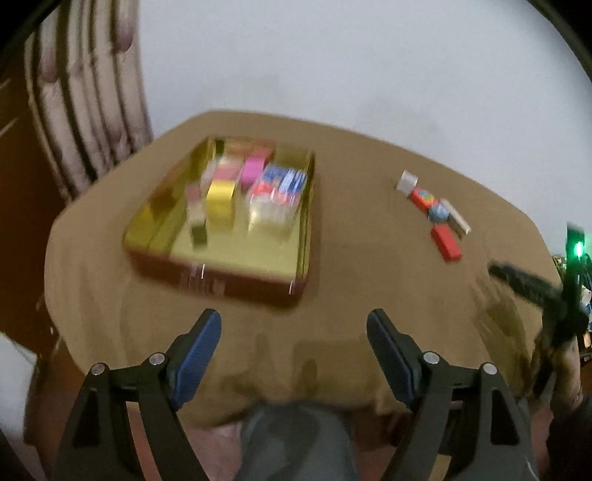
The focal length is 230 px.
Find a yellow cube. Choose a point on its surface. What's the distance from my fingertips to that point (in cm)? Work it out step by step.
Where the fingertips would meet: pixel (291, 308), depth ≈ 13.1 cm
Yellow cube: pixel (221, 194), depth ≈ 26.9 cm
Ahead = object depth - fingertip depth = 26.9 - 13.1 = 13.8 cm
Right of the fingertips ≈ -8.9 cm
Down from the fingertips ≈ -10.5 cm
Distance = sqrt(ahead^2 + right^2 + down^2) = sqrt(13.8^2 + (-8.9)^2 + (-10.5)^2) = 19.5 cm
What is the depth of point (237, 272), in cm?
18.4
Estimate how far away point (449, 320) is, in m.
0.230
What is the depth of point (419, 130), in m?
0.495
